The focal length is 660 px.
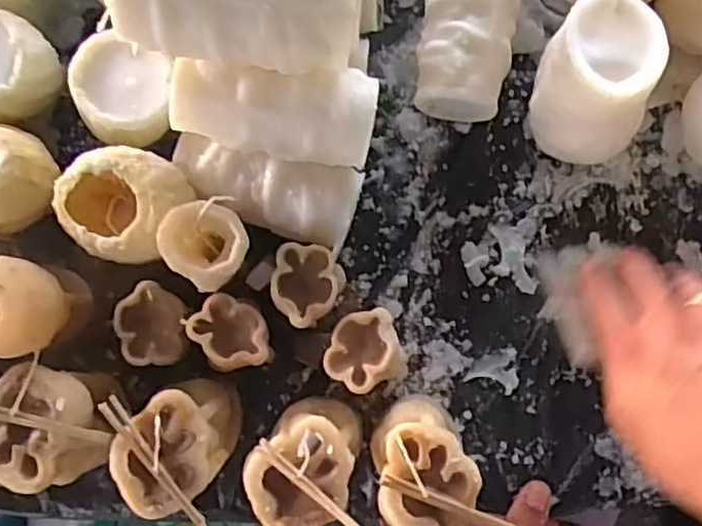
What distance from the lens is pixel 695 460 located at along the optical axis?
31.8 centimetres

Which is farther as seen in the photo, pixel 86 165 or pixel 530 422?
pixel 530 422

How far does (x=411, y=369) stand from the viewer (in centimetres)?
46.9

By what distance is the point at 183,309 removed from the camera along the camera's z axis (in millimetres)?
428

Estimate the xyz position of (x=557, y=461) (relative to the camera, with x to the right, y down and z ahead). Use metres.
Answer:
(0.145, 0.139, 0.459)

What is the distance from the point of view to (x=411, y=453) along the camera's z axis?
38.4 centimetres

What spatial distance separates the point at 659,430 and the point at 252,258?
0.274 m

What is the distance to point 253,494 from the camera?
391 millimetres

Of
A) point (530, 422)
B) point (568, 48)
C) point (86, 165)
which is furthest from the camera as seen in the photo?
point (530, 422)

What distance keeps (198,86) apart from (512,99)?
0.234 meters

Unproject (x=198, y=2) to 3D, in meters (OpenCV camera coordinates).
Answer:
(-0.074, -0.127, 0.327)

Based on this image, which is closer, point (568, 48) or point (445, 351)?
point (568, 48)

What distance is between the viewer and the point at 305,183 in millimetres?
424

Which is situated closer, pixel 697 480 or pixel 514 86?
pixel 697 480

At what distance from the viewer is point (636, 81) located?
372 mm

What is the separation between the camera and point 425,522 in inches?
15.19

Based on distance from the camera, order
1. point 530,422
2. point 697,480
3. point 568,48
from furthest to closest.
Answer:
1. point 530,422
2. point 568,48
3. point 697,480

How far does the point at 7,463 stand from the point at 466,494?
26.8cm

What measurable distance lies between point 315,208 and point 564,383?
0.214 m

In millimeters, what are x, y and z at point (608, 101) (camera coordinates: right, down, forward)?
(147, -92, 371)

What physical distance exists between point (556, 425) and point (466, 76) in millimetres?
248

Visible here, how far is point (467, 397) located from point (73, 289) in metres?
0.287

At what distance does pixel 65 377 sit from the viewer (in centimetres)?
41.5
